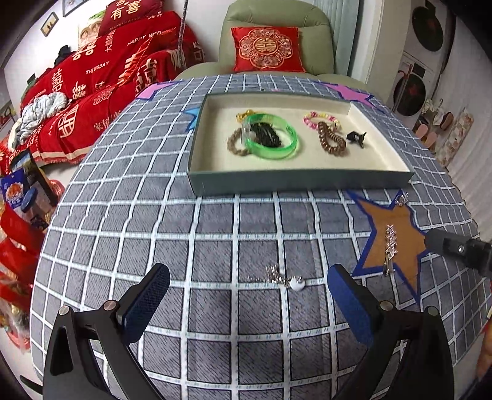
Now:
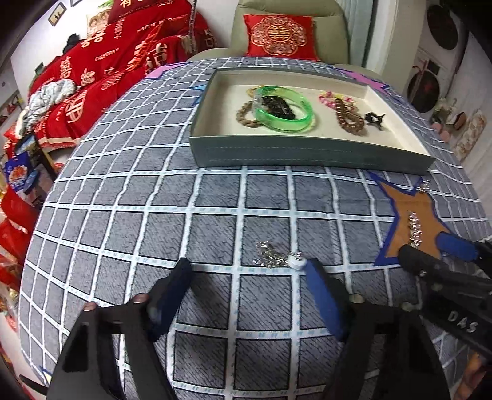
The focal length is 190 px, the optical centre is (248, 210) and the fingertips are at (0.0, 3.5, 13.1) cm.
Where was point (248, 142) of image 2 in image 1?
[239, 176]
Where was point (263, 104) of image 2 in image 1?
[251, 131]
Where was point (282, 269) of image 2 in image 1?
[272, 284]
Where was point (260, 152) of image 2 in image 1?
[250, 182]
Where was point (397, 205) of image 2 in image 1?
[375, 221]
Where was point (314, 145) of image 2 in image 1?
[298, 174]
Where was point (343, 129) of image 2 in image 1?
[326, 151]
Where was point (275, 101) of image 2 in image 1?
[263, 127]
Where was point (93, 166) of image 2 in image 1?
[95, 192]
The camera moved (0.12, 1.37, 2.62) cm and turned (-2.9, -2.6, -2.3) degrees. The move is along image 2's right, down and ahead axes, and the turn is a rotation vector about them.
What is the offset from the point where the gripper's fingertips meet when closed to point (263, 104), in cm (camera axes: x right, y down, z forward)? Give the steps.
Same point in image 1: (251, 131)
Lens distortion: too large to triangulate
Depth by eye ≈ 21.1 cm
Right of the camera ≈ 1.9 cm
Down from the camera ≈ -13.2 cm
From the fingertips = (right, down, depth) − fingertips = (1.9, -13.2, 21.1) − (0.0, 3.5, 13.1) = (1.9, -16.7, 8.0) cm
Between the fingers? no
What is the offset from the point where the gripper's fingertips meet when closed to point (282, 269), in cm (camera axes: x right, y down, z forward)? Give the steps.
Same point in image 1: (272, 284)
Lens distortion: small
Corrected for the turn = (272, 284) rotated by (2.9, 2.6, 2.3) degrees = (278, 275)
Disparity in y = 275 − 269 = 6 px, too small to triangulate
Depth by eye ≈ 12.1 cm
Right of the camera ≈ 2.3 cm
Down from the camera ≈ 3.9 cm
From the fingertips = (right, down, depth) − fingertips = (2.3, 3.9, 12.1) − (0.0, 3.5, 13.1) = (2.3, 0.4, -1.0) cm
Between the fingers? maybe
